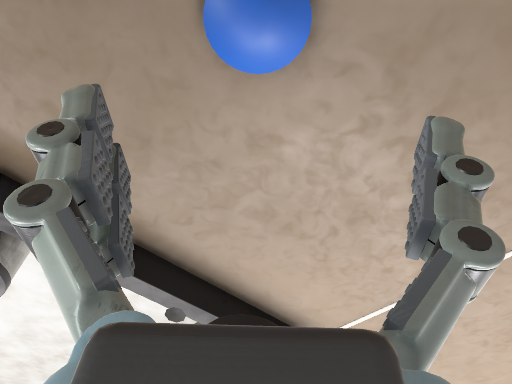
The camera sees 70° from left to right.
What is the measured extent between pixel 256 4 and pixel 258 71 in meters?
0.06

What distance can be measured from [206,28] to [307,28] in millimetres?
84

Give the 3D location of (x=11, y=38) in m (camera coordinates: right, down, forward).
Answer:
(-0.225, -0.141, 0.335)

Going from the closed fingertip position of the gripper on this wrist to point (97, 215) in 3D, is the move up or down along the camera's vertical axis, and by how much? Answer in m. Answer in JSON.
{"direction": "down", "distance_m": 0.029}

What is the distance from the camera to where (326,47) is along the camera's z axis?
1.075 feet

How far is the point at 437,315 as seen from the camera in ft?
0.26

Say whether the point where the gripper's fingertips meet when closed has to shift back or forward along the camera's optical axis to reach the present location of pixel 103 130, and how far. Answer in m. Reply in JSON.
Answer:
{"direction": "back", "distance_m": 0.024}

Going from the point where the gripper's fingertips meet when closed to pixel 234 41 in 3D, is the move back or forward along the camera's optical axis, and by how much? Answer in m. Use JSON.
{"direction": "forward", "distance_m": 0.151}

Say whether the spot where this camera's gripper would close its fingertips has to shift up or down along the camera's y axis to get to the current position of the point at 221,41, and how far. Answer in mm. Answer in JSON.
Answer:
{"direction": "up", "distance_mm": 102}

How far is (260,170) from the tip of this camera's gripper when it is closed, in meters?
0.28

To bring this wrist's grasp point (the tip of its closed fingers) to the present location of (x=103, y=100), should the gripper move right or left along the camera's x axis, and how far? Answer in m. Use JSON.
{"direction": "left", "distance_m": 0.060}

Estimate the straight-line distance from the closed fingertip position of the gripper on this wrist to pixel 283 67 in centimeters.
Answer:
22.0

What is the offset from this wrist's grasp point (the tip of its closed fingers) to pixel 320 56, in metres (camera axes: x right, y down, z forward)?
(0.055, -0.102, 0.189)

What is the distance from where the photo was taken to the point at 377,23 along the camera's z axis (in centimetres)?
31.2

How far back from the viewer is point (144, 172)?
43.3 centimetres

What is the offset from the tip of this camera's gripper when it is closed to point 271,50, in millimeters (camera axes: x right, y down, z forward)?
(9, -94, 155)

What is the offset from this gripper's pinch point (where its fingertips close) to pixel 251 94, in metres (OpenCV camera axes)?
(-0.008, -0.074, 0.217)

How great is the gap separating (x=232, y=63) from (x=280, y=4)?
6.6 centimetres

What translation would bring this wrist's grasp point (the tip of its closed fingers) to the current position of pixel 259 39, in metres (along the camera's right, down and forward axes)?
(-0.001, -0.099, 0.145)

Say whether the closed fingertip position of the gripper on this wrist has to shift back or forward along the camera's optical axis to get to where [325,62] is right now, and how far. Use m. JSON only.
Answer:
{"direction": "forward", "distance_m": 0.193}
